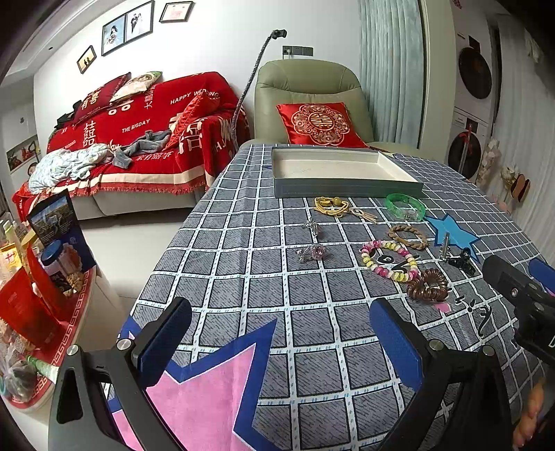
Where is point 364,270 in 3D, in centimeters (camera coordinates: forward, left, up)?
(21.8, -9.2, -3.6)

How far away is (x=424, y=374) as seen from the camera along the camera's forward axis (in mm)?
50

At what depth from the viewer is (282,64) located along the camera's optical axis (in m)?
1.056

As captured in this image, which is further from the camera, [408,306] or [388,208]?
[388,208]

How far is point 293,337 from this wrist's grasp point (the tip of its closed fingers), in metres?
0.058

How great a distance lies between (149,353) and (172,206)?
1.276m

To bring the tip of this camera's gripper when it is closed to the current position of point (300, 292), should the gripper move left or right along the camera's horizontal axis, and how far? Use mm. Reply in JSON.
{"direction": "right", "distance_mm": 20}

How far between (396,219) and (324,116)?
3.121 feet

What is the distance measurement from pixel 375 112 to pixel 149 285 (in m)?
1.670

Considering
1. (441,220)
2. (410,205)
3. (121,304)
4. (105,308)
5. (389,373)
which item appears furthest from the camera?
(121,304)

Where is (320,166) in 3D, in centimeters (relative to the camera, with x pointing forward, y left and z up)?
(46.6, -9.2, 16.1)

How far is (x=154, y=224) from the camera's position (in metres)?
1.278

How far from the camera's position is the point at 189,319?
0.330 ft

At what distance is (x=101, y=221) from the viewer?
1.325m

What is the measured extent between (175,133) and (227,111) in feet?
1.515

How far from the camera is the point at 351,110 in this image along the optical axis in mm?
1141

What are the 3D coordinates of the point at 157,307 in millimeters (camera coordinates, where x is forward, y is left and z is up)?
(179, 121, -69)

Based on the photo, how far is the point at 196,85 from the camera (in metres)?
1.237

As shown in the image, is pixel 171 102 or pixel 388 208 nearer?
pixel 388 208

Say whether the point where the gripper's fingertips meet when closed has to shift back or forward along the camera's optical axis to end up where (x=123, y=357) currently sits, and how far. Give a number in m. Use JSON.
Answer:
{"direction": "back", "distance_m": 0.078}

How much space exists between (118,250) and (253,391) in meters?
1.376

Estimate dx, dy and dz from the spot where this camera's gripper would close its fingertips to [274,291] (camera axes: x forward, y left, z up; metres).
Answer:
(0.073, 0.005, -0.018)

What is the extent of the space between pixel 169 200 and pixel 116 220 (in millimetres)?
701

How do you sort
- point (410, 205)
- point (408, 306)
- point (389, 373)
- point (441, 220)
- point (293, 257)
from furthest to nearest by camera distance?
point (410, 205) > point (441, 220) > point (293, 257) > point (408, 306) > point (389, 373)

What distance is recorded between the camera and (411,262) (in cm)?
21.7

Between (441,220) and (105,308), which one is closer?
(441,220)

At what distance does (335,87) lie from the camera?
1.128 metres
